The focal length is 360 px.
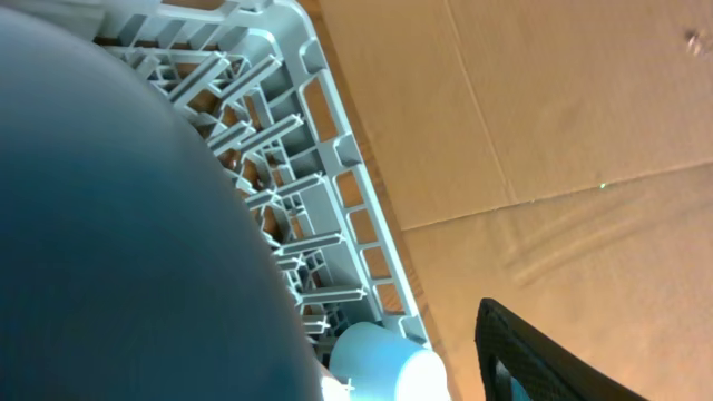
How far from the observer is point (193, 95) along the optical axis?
1.011ft

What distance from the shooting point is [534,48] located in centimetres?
39.7

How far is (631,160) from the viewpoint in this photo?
1.227 feet

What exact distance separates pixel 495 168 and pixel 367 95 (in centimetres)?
21.3

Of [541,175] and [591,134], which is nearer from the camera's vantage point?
[591,134]

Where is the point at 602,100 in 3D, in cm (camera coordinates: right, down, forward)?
(26.0, -10.2, 37.4)

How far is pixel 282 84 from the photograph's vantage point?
371 mm

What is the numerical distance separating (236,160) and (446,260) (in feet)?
1.11

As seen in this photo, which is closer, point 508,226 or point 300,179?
point 300,179

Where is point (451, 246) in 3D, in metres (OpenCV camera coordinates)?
(0.143, 0.070, 0.525)

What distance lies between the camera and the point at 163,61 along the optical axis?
30.1 centimetres

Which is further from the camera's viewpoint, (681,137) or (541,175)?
(541,175)

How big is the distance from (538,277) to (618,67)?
0.844ft

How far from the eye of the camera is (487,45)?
0.42 meters

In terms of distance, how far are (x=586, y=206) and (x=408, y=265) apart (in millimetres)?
258

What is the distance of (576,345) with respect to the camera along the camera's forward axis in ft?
1.50

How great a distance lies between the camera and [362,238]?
1.214ft

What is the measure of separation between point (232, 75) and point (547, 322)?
1.587 ft

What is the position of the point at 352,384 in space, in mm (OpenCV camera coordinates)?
(0, 162, 314)

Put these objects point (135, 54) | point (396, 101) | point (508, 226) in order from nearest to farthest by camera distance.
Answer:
point (135, 54) < point (508, 226) < point (396, 101)

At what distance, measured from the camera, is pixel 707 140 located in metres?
0.34

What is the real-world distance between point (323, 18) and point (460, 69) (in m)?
0.23

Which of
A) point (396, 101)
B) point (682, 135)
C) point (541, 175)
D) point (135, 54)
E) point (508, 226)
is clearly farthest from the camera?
point (396, 101)
